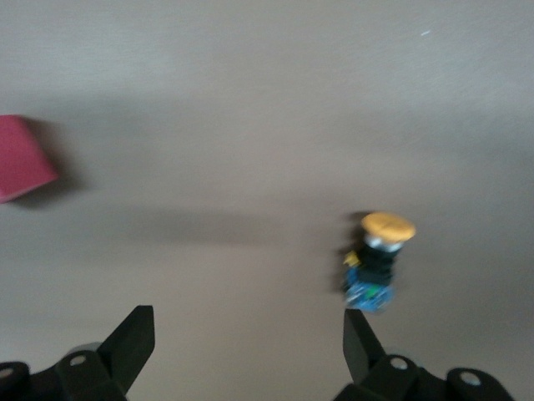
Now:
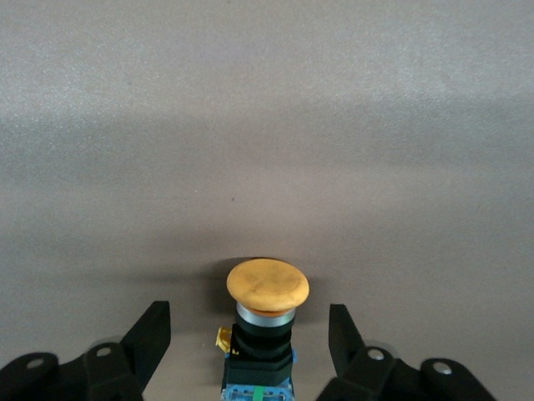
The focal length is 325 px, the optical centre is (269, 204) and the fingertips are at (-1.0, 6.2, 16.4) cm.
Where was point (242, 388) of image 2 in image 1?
[361, 288]
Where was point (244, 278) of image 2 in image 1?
[378, 220]
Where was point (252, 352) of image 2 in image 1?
[372, 265]
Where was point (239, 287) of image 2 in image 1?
[374, 224]
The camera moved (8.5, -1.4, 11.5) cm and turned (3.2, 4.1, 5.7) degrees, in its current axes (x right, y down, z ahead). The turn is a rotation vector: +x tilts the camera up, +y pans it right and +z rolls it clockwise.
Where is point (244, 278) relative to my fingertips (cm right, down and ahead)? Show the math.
Match in image 1: (378, 220)
Lens distortion: small
With the camera's turn undone = (378, 220) rotated by (-3.2, -4.1, -5.7) degrees = (355, 228)
Parallax in x = 355 - 244 = 111 px
Pixels from centre = 355 - 269 = 86 px
Depth = (focal length * move right - pixels from centre * move ahead) / parallax = (325 * 8.5 - 86 * 11.5) / 111 = (2762.5 - 989) / 111 = 1773.5 / 111 = 16.0 cm
Right of the camera = (x - centre x) * depth / focal length = (244 - 269) * 16.0 / 325 = -1.2 cm
Down from the camera = (y - centre y) * depth / focal length = (278 - 204) * 16.0 / 325 = 3.6 cm
From the fingertips = (right, down, depth) - fingertips = (-1.2, 3.6, 16.0) - (-1.0, 6.2, 16.4) = (-0.2, -2.6, -0.4) cm
Between the fingers? no
